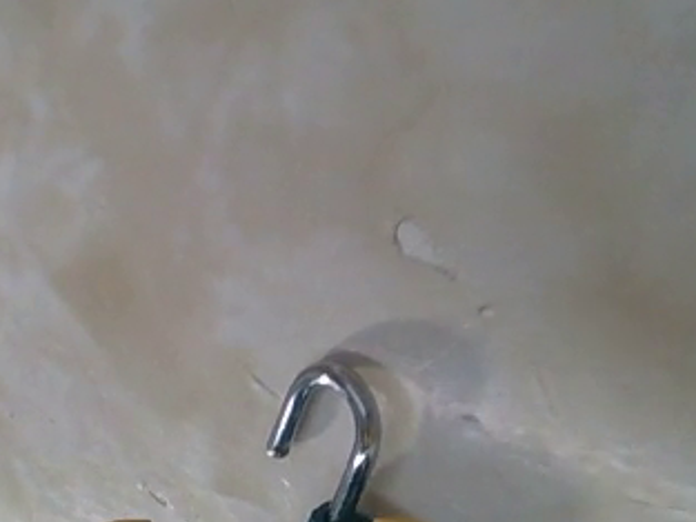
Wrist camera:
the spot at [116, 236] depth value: 18 cm.
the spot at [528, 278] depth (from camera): 13 cm.
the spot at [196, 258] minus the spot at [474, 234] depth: 3 cm.
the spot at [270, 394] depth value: 16 cm.
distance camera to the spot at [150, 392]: 18 cm.
